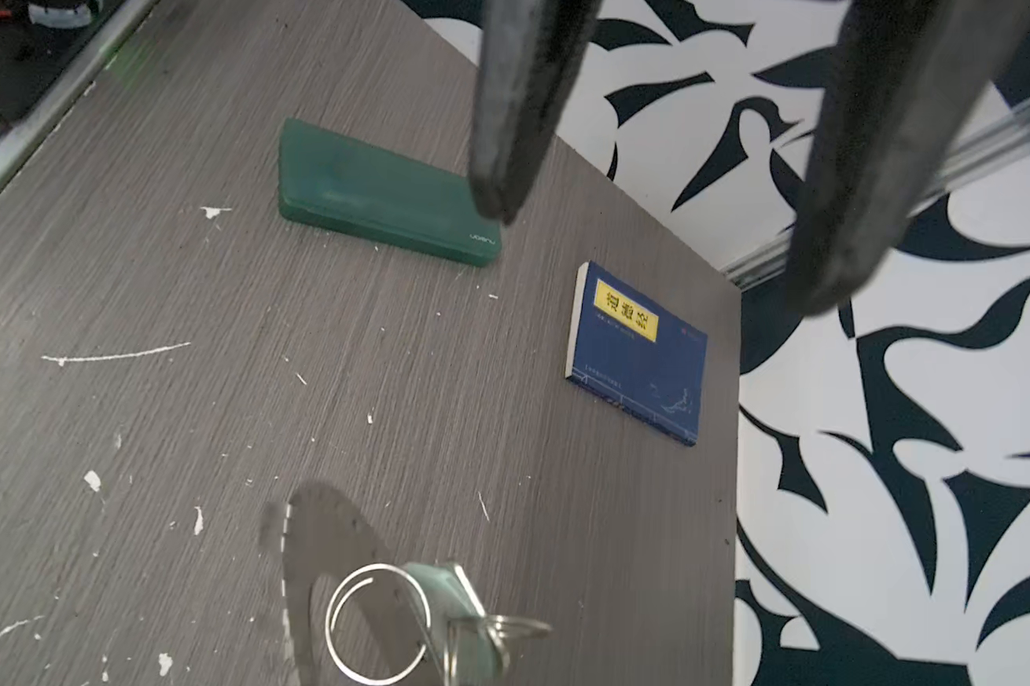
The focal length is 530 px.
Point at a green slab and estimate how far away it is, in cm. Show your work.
Location: (354, 188)
Endpoints: (373, 241), (401, 156)
Apparent size = √((401 − 373)² + (241 − 156)²) = 89 px
Physical size ≈ 7.7 cm
Depth = focal length × physical size / apparent size = 530 × 7.7 / 89 = 45.9 cm
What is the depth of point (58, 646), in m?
0.278
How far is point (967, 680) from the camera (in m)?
0.426
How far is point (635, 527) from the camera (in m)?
0.519
